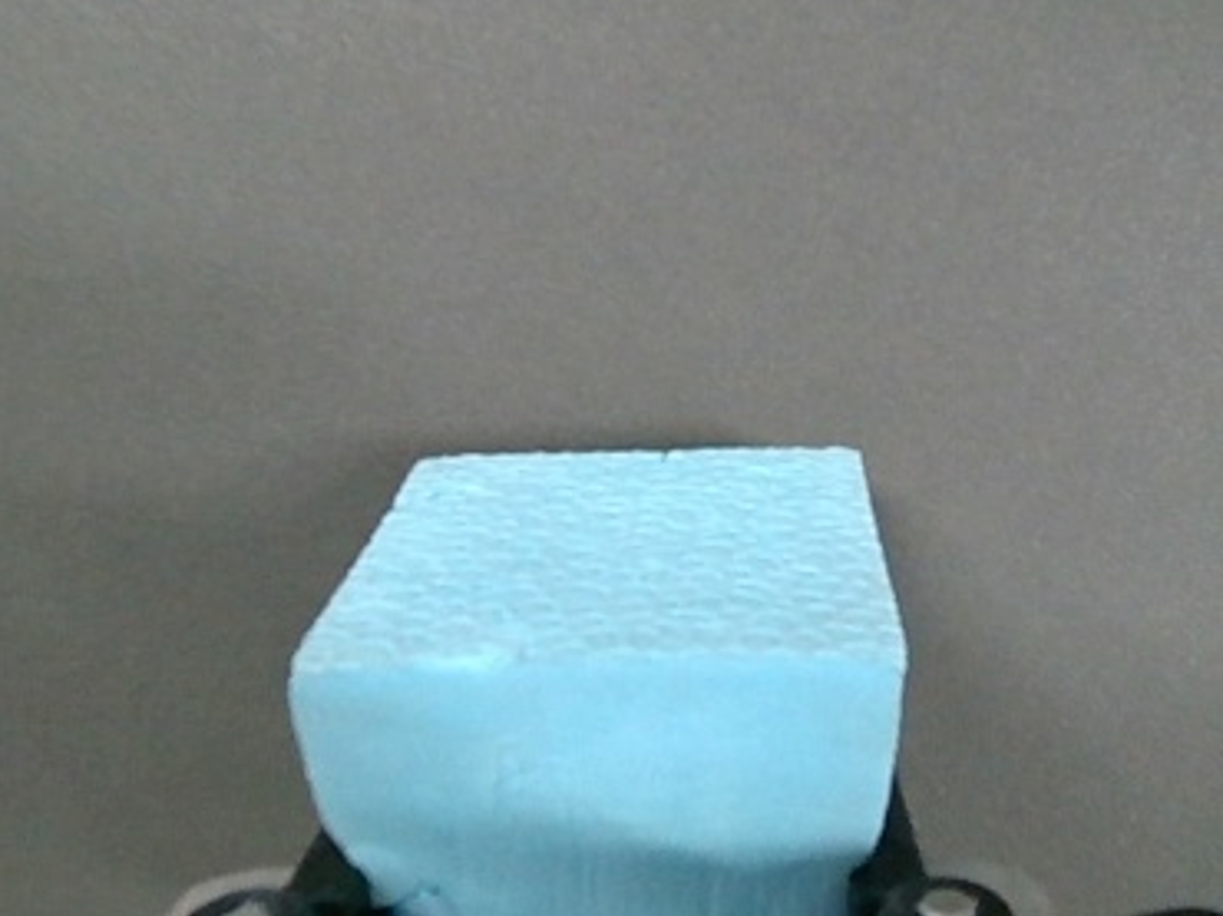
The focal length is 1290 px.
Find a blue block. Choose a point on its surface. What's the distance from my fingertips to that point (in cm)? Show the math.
Where the fingertips would meet: at (634, 859), depth ~ 16.4 cm
Blue block: at (596, 682), depth ~ 12.0 cm
Ahead = object depth - fingertip depth = 12.0 - 16.4 = -4.4 cm
Right of the fingertips ~ -0.1 cm
Down from the fingertips ~ -3.3 cm
Straight-line distance = sqrt(ahead**2 + right**2 + down**2) = sqrt((-4.4)**2 + (-0.1)**2 + (-3.3)**2) = 5.5 cm
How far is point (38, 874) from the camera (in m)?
0.194
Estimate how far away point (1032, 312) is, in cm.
19.3
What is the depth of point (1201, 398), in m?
0.194
